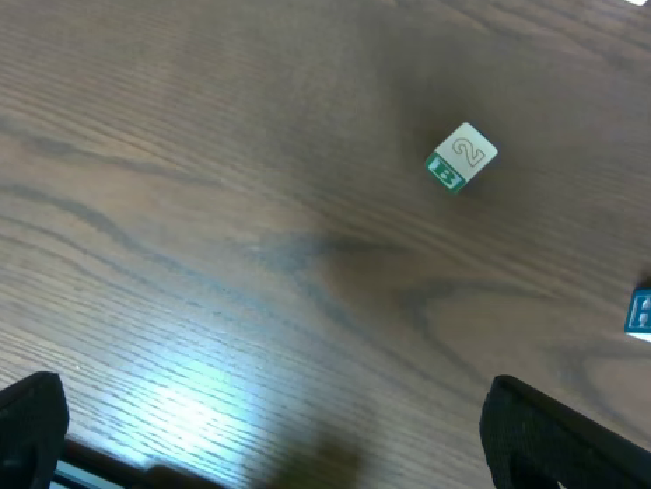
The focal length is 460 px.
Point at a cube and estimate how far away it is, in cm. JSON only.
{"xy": [466, 152], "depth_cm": 29.5}
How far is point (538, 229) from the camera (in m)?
0.314
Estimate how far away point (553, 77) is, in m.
0.332
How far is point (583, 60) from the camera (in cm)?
33.3
